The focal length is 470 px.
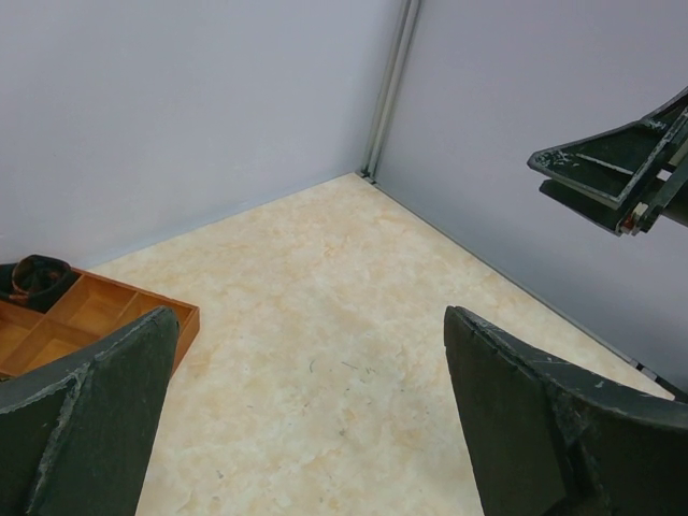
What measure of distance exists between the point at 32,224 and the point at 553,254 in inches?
33.55

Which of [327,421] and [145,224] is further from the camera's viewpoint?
[145,224]

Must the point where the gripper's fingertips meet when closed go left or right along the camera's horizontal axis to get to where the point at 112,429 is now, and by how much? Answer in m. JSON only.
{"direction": "left", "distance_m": 0.039}

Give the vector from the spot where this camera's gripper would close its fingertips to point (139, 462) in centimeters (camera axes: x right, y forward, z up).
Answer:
(-4.0, -3.6, -3.2)

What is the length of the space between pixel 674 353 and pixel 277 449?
0.67 meters

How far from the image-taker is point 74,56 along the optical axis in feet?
1.75

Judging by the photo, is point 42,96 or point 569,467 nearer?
point 569,467

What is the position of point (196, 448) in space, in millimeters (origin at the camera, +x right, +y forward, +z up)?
(-172, 526, -222)

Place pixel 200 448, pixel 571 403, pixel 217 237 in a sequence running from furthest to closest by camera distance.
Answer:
pixel 217 237 → pixel 200 448 → pixel 571 403

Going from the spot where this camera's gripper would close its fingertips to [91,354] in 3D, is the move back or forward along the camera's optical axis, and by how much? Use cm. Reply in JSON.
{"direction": "back", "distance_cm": 5.1}

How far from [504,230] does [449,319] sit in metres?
0.83

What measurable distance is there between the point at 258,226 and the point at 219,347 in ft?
0.92

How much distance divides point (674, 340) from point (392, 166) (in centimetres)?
61.1

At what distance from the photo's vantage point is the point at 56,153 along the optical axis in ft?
1.90

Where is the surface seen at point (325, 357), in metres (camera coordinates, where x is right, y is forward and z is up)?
(-0.028, 0.659, -0.141)

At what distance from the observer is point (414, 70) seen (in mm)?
934

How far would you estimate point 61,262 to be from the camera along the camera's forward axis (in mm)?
606

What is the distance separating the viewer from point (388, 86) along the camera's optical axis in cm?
96.9

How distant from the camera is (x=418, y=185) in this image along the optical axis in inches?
40.68

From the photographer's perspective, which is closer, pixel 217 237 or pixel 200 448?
pixel 200 448

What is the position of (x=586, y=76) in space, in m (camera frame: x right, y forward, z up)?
(0.367, 0.731, 0.276)

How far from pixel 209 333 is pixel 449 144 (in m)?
0.60

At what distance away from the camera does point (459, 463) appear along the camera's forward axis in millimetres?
577

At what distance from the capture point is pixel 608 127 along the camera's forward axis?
73.5cm

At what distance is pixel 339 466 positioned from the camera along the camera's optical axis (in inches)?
21.55

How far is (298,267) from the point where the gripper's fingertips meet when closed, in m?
0.64

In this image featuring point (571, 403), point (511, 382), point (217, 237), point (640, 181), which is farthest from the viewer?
point (217, 237)
